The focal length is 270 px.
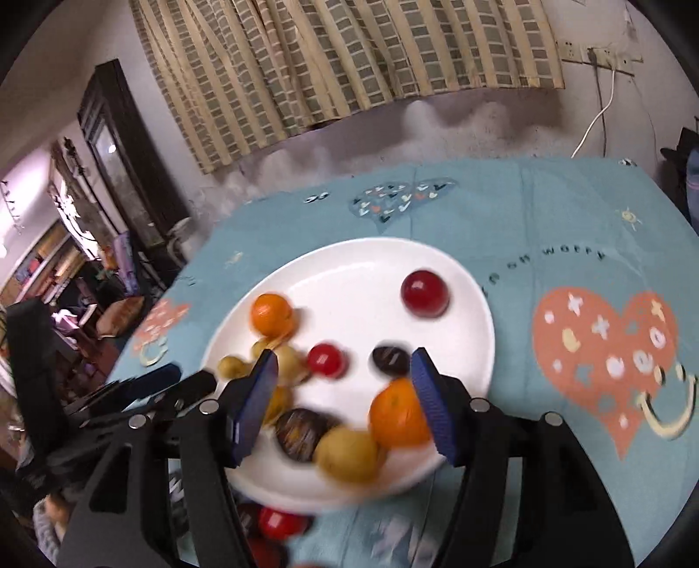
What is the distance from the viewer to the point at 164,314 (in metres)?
0.40

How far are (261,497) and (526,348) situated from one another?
208 millimetres

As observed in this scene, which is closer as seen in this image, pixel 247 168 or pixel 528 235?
pixel 528 235

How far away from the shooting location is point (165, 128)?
1.01 metres

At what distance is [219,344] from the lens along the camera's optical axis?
0.833ft

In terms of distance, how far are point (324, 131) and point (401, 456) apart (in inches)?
39.76

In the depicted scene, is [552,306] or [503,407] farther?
[552,306]

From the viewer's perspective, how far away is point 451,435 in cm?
6.6

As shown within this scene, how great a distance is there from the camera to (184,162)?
3.798ft

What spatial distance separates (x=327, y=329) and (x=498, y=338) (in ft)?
0.50

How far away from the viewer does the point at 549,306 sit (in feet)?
0.56

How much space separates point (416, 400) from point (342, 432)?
4.4cm

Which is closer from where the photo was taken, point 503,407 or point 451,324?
point 503,407

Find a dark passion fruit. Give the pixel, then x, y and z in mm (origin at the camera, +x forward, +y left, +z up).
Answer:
[302, 433], at (152, 28, -94)

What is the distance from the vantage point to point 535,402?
13.2cm

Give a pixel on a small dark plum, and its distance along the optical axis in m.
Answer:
(390, 361), 0.173 m

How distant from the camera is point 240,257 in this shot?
1.451 ft

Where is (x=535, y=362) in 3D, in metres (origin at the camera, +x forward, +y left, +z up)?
(0.150, -0.135, -0.055)

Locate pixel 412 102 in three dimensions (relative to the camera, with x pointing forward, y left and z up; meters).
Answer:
(0.709, -0.218, 0.596)
